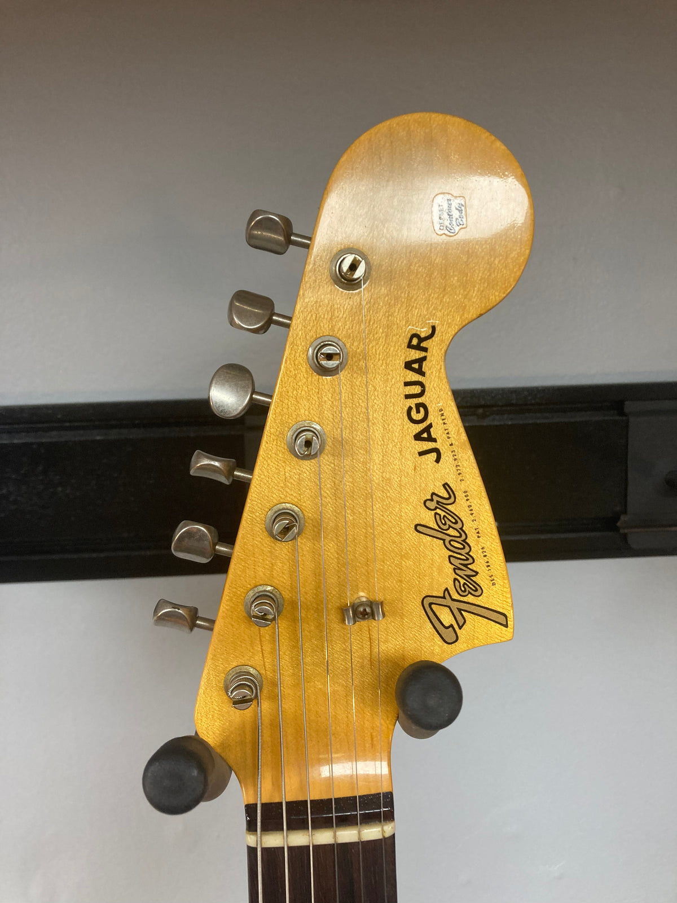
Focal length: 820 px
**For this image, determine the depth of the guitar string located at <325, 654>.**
0.234 m from the camera.

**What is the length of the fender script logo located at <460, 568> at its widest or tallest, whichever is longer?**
0.045 m end to end.

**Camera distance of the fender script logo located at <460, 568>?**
Maybe 0.231 m.

